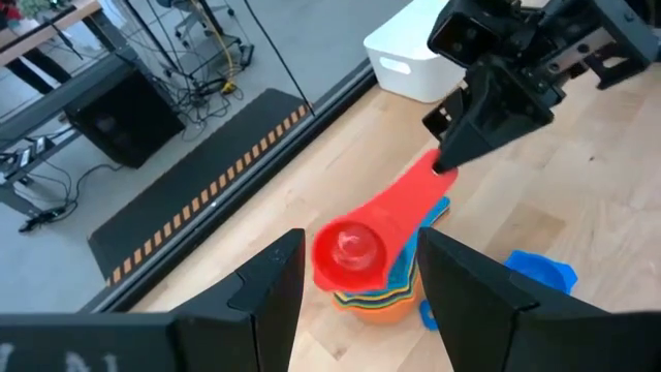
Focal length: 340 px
<question>How far are the tips of the gripper jaws from the red plastic measuring cup? Tell me briefly.</question>
<answer>The distance separating the red plastic measuring cup from the fingertips is 5.2 inches.</answer>
